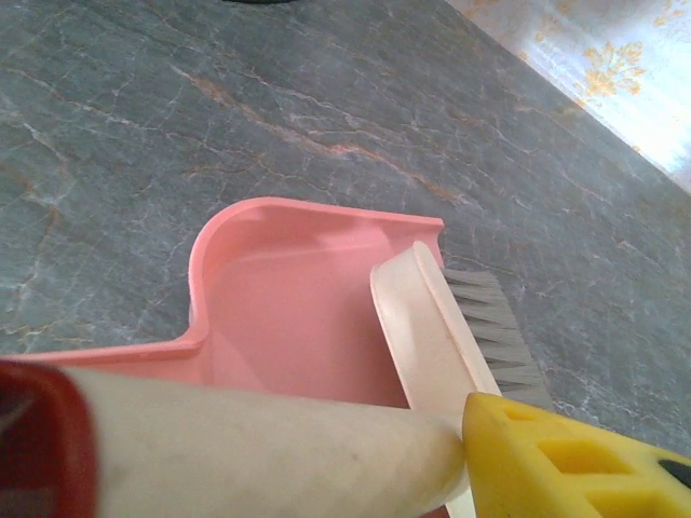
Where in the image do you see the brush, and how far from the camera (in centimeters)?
[421, 324], 14.7 centimeters

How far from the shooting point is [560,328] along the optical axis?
0.228 m

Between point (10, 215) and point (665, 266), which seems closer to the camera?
point (10, 215)

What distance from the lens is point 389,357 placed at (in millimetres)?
176

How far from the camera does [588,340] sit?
23.1cm

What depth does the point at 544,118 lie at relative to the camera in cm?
36.1

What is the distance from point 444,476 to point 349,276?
0.371ft

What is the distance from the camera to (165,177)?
182mm

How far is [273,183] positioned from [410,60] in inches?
7.32

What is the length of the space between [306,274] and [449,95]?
0.689 feet

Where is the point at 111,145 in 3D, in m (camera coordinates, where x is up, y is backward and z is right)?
(0.048, -0.181, -0.103)

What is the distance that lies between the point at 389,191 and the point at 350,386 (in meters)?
0.114

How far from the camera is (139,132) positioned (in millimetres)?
190

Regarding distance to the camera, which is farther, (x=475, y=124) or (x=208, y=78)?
(x=475, y=124)

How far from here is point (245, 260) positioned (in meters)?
0.170

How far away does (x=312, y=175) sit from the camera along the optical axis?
0.217 meters

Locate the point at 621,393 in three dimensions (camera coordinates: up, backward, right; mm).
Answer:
(-72, -219, 142)

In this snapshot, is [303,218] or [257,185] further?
[257,185]
